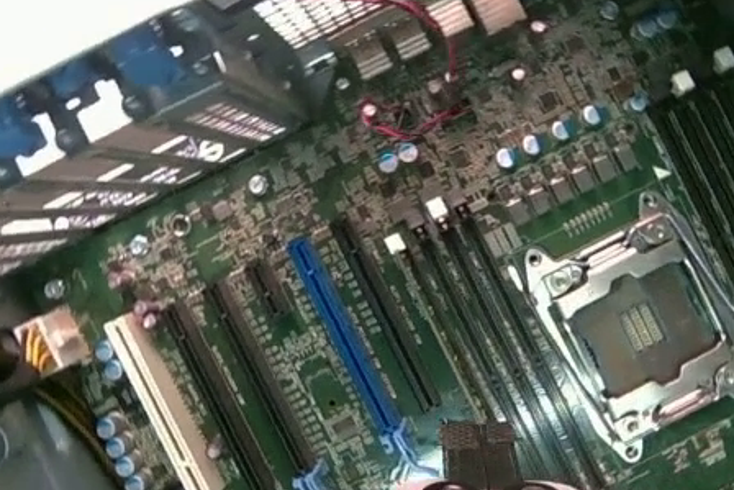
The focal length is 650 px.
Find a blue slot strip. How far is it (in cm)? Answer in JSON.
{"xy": [308, 266], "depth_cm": 27.5}
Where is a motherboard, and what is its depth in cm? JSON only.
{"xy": [592, 266], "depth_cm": 27.8}
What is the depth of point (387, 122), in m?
0.28
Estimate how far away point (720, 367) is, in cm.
27.8
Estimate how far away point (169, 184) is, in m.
0.26
